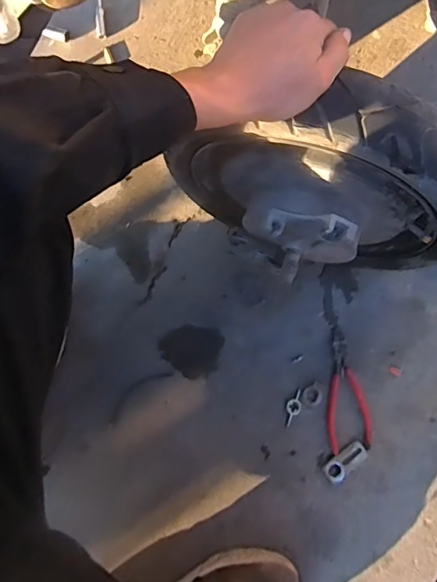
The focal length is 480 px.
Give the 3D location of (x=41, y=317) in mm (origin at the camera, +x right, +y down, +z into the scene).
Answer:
(-149, 19, 427)

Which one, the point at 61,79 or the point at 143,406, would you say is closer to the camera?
the point at 61,79

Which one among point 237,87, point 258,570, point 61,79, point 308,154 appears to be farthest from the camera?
point 258,570

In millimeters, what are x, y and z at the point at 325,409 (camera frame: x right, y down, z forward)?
(141, 149, 653)

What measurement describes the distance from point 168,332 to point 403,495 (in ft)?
1.19

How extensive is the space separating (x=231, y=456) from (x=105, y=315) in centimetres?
25.1

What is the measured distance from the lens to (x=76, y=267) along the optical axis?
70.6 centimetres

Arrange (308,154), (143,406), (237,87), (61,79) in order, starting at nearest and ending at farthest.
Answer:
(61,79), (237,87), (308,154), (143,406)

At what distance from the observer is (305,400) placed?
0.66 m

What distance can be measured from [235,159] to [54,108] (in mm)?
237

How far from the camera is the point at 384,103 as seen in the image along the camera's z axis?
33.6 centimetres

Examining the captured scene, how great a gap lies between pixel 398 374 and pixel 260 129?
0.42m

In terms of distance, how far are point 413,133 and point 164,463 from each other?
1.700ft

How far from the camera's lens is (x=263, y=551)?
0.64 m

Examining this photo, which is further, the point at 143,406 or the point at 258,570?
the point at 143,406

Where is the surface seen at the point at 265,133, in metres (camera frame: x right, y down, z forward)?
(0.039, -0.131, 0.374)

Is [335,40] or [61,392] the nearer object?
[335,40]

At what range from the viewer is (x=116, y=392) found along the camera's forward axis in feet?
2.26

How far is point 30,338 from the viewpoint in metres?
0.42

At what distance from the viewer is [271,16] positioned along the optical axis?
331mm

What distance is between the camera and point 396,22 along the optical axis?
0.66m

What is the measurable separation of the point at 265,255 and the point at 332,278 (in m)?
0.17

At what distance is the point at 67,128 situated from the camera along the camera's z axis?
27.0cm
